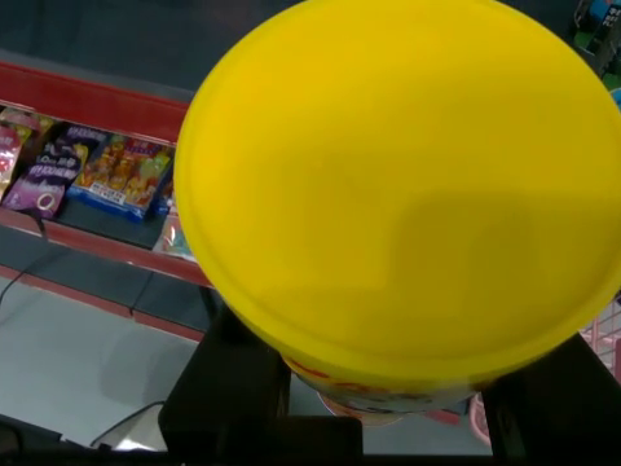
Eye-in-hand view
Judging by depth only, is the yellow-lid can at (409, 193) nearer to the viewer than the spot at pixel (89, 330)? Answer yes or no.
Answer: yes
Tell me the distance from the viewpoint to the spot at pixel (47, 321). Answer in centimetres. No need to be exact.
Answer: 127 cm
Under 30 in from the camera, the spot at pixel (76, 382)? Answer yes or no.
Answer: no
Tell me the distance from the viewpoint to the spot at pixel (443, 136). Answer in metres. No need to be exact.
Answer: 0.07 m
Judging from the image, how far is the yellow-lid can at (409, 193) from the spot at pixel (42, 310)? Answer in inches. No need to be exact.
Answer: 58 in
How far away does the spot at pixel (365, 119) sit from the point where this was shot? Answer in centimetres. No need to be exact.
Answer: 7 cm
